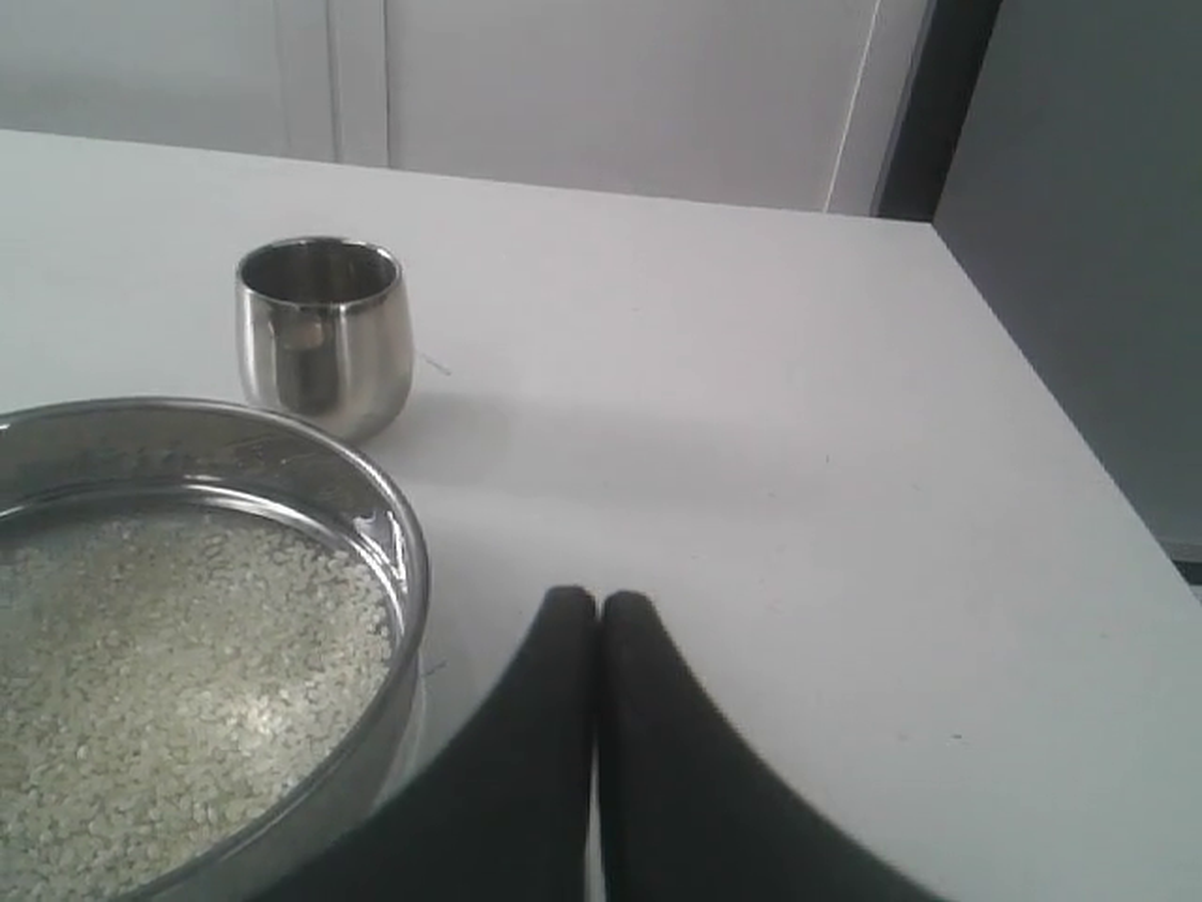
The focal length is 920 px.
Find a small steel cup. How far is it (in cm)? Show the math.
Pixel: (357, 361)
Opposite edges: (239, 339), (412, 339)
Apparent size = 412 - 239 = 173 px
True size ≈ 7.3 cm
Depth = focal length · true size / apparent size = 920 · 7.3 / 173 = 38.8 cm
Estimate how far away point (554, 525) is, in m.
0.399
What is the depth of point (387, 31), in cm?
111.0
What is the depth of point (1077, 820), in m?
0.302
